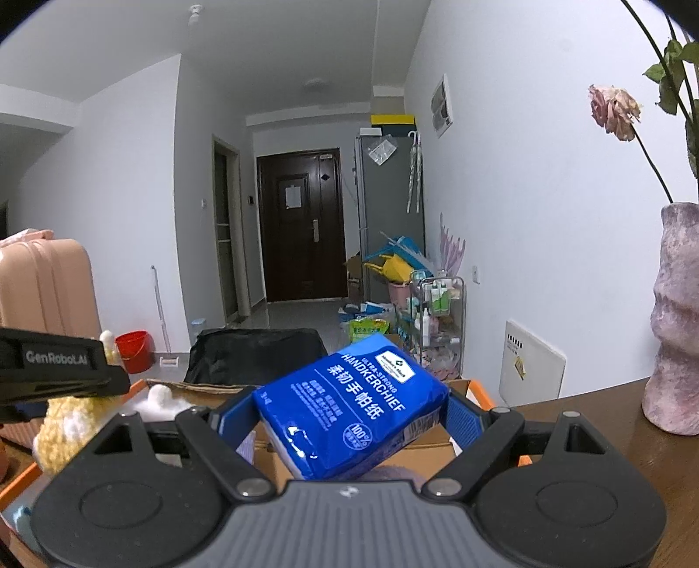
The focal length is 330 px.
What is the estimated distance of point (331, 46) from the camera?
85.68 inches

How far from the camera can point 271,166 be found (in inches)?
161.81

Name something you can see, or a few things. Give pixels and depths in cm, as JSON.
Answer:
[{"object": "orange-edged cardboard box", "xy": [436, 455], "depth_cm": 26.7}, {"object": "blue tissue pack", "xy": [354, 406], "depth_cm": 11.8}]

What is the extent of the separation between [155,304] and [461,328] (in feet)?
7.605

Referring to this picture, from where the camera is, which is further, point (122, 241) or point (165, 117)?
point (122, 241)

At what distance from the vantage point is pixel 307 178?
163.98 inches

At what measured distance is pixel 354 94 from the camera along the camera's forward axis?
3338mm

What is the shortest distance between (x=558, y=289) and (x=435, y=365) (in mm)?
1089

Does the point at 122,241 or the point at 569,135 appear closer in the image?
the point at 569,135

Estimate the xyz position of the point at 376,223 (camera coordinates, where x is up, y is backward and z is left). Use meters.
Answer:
(0.766, -2.631, -0.216)

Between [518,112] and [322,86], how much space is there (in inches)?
121.97

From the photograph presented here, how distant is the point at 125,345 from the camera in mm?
2301

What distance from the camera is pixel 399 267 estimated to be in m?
2.304

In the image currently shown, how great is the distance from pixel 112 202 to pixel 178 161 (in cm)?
70.2

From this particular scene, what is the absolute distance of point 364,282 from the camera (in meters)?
2.767

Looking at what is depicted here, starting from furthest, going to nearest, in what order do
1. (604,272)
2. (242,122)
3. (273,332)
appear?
(242,122)
(273,332)
(604,272)

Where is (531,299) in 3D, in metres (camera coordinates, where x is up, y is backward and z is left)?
(0.057, -0.988, -0.618)

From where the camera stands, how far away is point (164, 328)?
2401 mm
